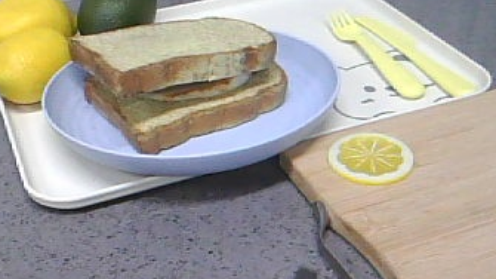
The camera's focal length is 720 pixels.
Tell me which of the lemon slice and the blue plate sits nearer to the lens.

The lemon slice

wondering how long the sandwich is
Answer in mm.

Approx. 152 mm

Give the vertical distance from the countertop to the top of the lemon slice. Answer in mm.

Approx. 21 mm

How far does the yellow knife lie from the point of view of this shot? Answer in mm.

Approx. 587 mm

